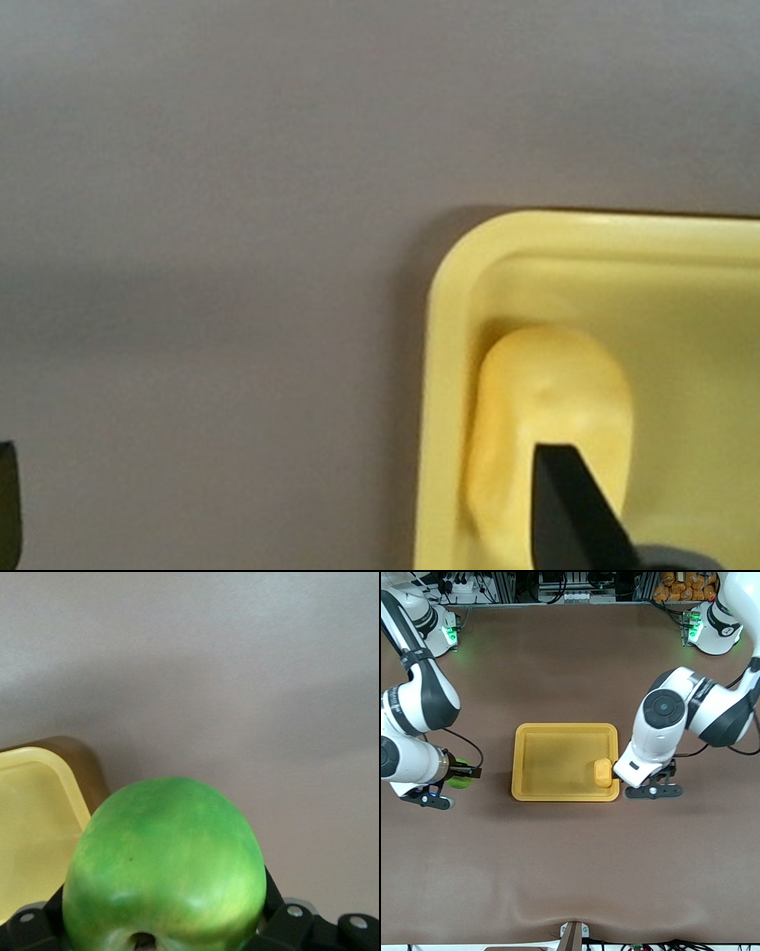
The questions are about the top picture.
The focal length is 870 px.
How far forward along the approach axis does the potato located at (554,406) sit relative to the gripper's fingertips?
a. 14.8 centimeters b. 8.0 centimeters c. 4.3 centimeters
a

Identify whether the potato located at (554,406) is left or right of the gripper in the image.
a. right b. left
a

